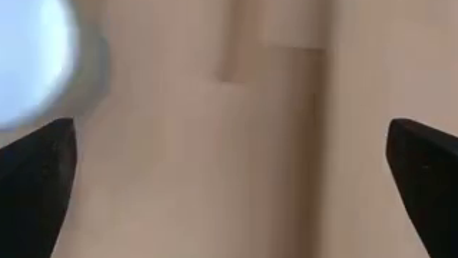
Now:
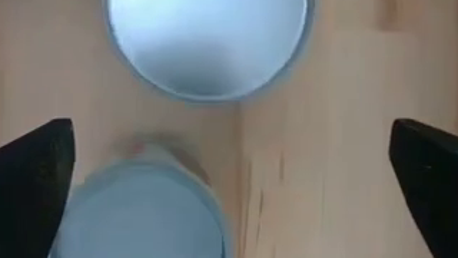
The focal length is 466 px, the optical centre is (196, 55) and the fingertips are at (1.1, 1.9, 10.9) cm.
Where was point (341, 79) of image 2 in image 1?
[178, 122]
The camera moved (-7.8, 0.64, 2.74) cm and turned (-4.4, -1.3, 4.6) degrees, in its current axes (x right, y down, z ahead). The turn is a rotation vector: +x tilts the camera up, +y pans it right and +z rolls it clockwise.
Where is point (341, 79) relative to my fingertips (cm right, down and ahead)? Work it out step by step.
Same point in image 1: (178, 122)
Lens distortion: small
Without the rotation = (178, 122) rotated by (4.4, 1.3, -4.6) degrees = (193, 87)
Parallax in x = 193 - 341 = -148 px
Pixels from centre = 193 - 196 = -3 px
Depth = (focal length * move right - pixels from centre * move ahead) / parallax = (466 * (-7.8) - (-3) * 2.74) / (-148) = (-3634.8 - (-8.22)) / (-148) = -3626.58 / (-148) = 24.5 cm
Right of the camera = (x - centre x) * depth / focal length = (341 - 196) * 24.5 / 466 = 7.6 cm
Down from the camera = (y - centre y) * depth / focal length = (79 - 55) * 24.5 / 466 = 1.3 cm
From the fingertips = (right, down, depth) - fingertips = (7.6, 1.3, 24.5) - (1.1, 1.9, 10.9) = (6.5, -0.6, 13.6) cm
Between the fingers? no
